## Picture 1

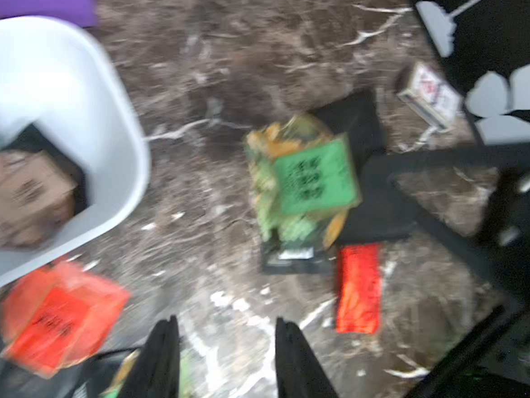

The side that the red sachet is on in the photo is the left.
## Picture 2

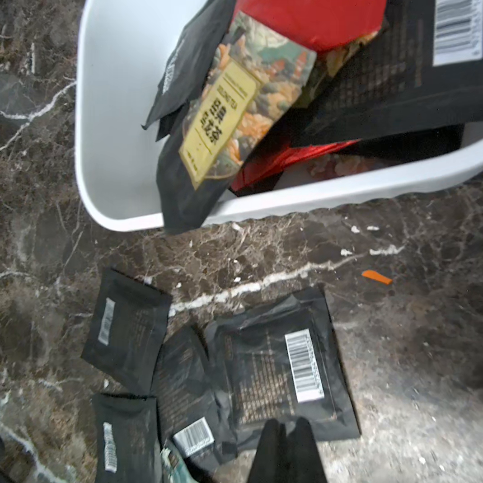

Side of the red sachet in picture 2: right.
